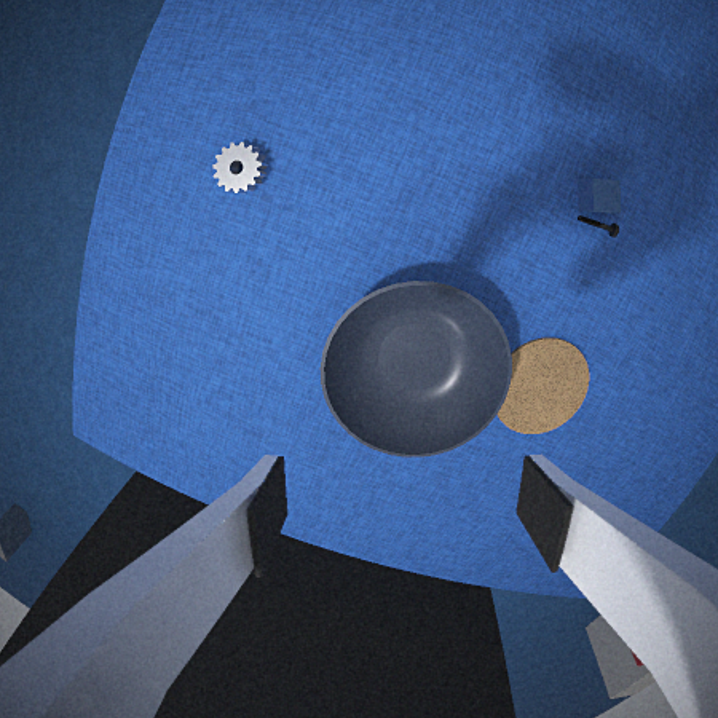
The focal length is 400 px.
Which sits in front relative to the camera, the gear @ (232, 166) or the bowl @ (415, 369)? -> The gear sits closer.
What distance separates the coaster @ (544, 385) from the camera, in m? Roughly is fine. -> The camera is 0.34 m from the coaster @ (544, 385).
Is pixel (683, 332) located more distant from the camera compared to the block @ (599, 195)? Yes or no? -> Yes
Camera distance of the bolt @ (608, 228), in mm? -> Its depth is about 278 mm.
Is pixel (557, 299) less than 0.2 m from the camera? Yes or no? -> No
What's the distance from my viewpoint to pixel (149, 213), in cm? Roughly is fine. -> Looks like 31 cm.
